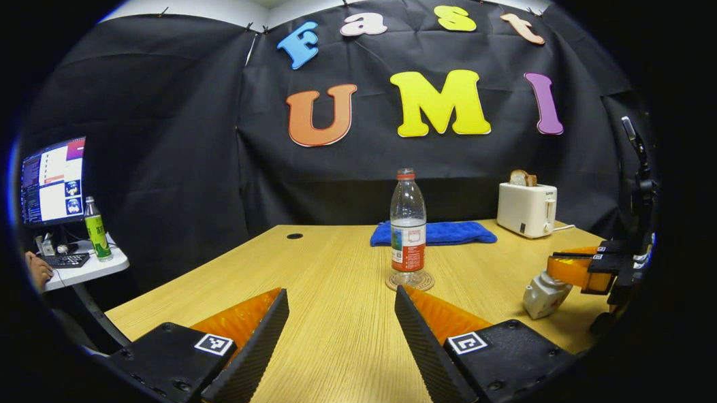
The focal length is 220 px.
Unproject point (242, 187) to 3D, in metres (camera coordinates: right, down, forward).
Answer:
(-0.491, -0.068, 0.832)

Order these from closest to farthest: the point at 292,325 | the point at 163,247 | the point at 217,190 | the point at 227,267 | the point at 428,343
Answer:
the point at 428,343
the point at 292,325
the point at 227,267
the point at 163,247
the point at 217,190

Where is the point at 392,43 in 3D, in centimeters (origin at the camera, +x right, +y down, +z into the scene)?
(15.3, -73.3, 65.8)

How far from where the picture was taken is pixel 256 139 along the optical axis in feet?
2.654

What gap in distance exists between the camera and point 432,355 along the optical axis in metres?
0.070

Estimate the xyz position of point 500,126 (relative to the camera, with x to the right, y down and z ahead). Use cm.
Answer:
(50.5, -29.8, 60.5)

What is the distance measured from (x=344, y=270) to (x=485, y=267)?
281 mm

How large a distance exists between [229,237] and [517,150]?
117.8 centimetres

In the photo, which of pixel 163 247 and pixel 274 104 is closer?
pixel 163 247

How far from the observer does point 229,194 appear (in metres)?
0.793

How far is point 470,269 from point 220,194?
89.0 centimetres

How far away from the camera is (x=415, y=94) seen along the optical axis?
0.655 m

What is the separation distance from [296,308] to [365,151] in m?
0.592

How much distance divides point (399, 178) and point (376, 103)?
502 mm

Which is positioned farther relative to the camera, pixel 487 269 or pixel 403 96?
pixel 403 96

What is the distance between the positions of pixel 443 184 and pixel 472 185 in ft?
0.340

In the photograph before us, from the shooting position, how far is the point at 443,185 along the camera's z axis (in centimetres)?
66.9

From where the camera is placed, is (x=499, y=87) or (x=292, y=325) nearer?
(x=292, y=325)

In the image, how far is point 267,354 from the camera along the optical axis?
82mm

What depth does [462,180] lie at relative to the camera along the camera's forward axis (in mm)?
656

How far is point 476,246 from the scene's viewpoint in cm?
46.5

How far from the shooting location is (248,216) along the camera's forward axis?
0.845 m

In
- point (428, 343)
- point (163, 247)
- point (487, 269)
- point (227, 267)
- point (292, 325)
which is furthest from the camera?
point (163, 247)
